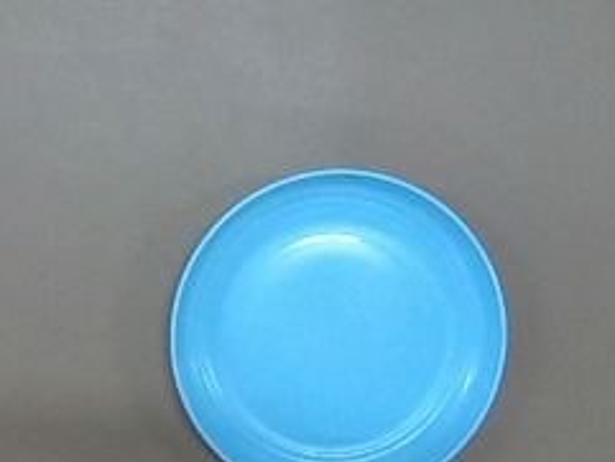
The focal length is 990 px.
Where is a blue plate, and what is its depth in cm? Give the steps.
Position in the image: (340, 310)
Opposite edges: (172, 336), (506, 336)
Apparent span = 506 − 172 = 334 px
Real span ≈ 19.6 cm
Depth = focal length × real span / apparent span = 990 × 19.6 / 334 = 58.1 cm
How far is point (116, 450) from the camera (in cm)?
60.8
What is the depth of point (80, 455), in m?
0.61
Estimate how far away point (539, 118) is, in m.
0.60
